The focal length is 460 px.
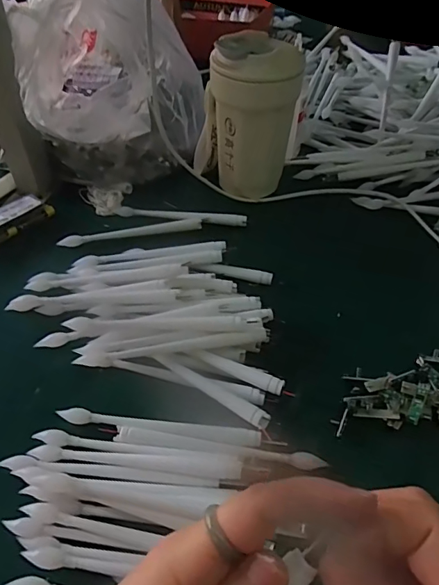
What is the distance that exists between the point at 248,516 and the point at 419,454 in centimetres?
20.7

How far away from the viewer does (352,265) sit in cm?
57.7

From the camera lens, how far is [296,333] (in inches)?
23.79

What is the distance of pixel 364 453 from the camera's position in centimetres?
31.8

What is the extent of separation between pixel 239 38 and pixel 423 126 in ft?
0.829

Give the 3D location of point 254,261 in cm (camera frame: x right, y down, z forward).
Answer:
(4.7, -4.1, 61.0)

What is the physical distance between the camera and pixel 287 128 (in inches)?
18.56

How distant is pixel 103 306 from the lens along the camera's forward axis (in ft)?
1.264

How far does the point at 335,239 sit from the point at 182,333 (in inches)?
11.92

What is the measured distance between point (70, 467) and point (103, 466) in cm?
2.2

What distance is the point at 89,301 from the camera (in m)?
0.387

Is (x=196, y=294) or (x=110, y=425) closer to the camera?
(x=110, y=425)

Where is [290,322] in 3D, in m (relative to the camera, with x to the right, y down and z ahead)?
(0.094, 0.040, 0.607)

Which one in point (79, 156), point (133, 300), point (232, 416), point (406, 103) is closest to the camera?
point (232, 416)

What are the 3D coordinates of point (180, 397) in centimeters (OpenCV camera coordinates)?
(-3.0, 7.9, 34.4)

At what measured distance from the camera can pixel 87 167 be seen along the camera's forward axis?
500 mm

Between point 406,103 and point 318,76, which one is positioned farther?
point 318,76

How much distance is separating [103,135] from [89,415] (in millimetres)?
280

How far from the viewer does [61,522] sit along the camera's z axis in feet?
0.894

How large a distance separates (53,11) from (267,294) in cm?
38.7

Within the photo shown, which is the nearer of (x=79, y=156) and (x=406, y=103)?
(x=79, y=156)

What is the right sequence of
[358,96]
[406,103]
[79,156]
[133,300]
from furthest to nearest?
[358,96]
[406,103]
[79,156]
[133,300]

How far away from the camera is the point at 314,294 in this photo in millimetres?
599
